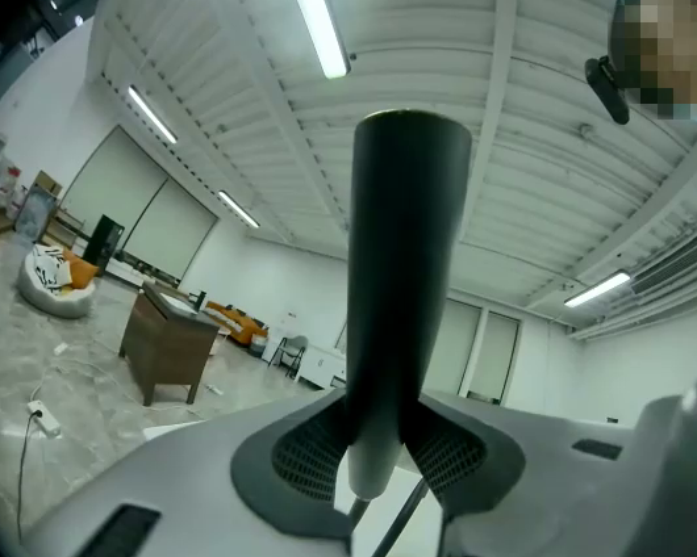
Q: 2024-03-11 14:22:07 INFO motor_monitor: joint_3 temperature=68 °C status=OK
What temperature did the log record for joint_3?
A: 68 °C
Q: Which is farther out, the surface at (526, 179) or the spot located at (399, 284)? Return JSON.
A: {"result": "surface at (526, 179)"}
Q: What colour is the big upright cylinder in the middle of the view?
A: Black
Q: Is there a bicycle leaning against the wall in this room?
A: No
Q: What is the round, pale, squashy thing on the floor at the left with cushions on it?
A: A bean bag chair
